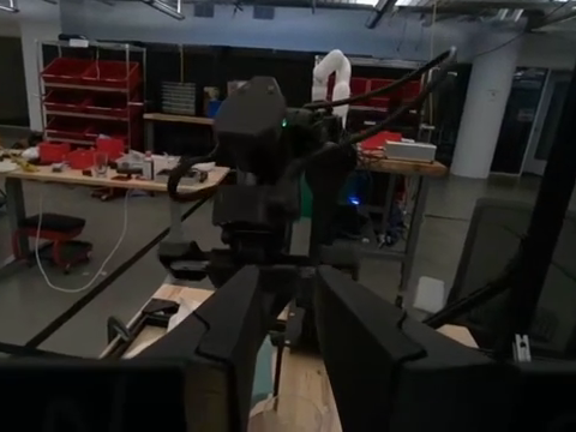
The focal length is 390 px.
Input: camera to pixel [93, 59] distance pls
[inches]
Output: Estimated at 199.2 inches.
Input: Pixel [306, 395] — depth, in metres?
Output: It's about 0.688 metres away.
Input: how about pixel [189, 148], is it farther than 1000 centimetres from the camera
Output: No.
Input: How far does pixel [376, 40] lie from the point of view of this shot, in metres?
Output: That's 5.456 metres.
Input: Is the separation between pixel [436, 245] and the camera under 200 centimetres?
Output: No.
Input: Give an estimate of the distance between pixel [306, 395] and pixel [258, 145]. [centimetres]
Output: Close to 52.3 centimetres.
